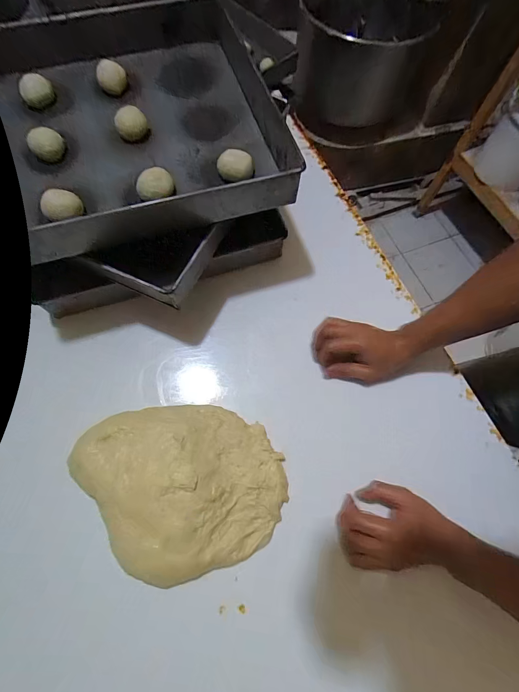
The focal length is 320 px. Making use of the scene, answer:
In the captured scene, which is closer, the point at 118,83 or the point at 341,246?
the point at 118,83

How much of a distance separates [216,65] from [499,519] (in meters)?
0.840

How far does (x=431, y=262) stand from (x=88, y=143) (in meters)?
1.532

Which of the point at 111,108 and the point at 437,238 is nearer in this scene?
the point at 111,108

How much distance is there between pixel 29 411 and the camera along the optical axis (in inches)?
21.71

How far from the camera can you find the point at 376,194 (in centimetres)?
160.8

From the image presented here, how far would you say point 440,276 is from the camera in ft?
5.005

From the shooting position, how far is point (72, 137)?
1.596 feet

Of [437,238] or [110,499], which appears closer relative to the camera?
[110,499]

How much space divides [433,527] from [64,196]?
0.628 m

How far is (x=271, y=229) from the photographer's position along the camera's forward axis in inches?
20.58

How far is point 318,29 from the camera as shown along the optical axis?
0.955 meters

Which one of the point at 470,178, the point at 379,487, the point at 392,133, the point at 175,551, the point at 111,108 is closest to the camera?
the point at 175,551

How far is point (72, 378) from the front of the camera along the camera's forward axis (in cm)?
59.0

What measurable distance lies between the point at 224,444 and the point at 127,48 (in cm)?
68.1

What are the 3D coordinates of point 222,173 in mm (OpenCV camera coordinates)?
(-53, -250, 458)

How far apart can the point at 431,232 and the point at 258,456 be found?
1.657 m

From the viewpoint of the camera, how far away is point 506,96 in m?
1.181

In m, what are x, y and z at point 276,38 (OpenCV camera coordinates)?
(0.051, -0.913, 0.942)

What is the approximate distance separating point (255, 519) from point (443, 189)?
1877 millimetres

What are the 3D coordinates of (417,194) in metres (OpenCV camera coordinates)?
(0.805, -0.773, 1.617)

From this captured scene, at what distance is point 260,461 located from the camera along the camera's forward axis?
0.439 m

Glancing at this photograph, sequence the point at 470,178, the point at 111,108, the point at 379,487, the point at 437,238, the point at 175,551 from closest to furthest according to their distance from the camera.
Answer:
the point at 175,551
the point at 379,487
the point at 111,108
the point at 470,178
the point at 437,238
